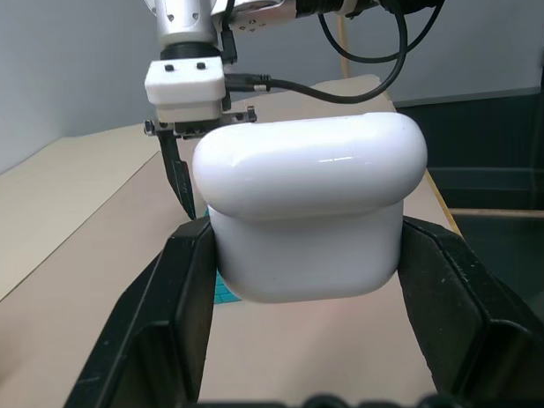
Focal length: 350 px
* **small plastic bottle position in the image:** small plastic bottle not visible
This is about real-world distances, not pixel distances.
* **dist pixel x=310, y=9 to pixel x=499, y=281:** 30.0cm
